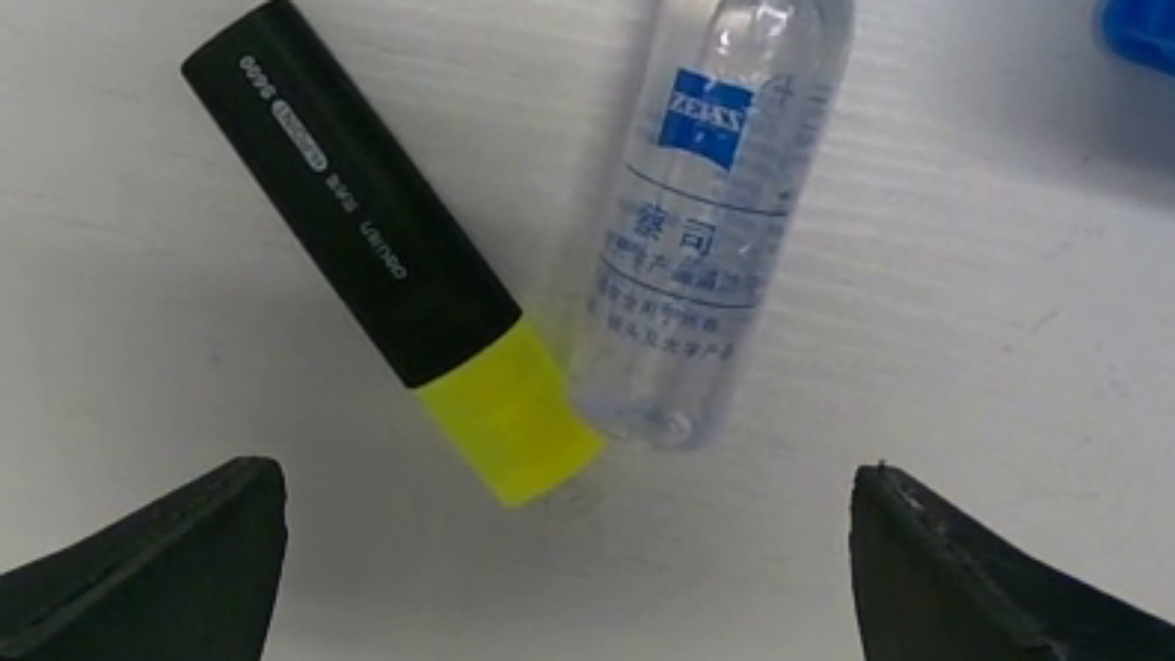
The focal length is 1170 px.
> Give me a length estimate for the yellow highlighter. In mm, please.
105 millimetres
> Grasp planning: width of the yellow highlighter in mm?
26 millimetres
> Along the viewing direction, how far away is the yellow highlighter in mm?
211 millimetres
